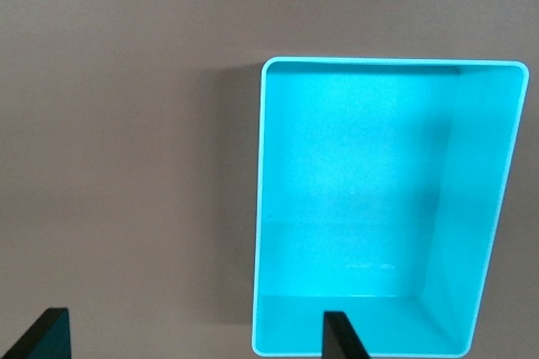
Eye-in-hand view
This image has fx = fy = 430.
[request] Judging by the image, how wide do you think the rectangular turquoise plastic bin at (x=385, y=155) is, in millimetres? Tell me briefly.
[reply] Probably around 251 mm.
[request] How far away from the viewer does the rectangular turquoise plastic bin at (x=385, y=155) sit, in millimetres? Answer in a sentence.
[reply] It's roughly 504 mm from the lens.
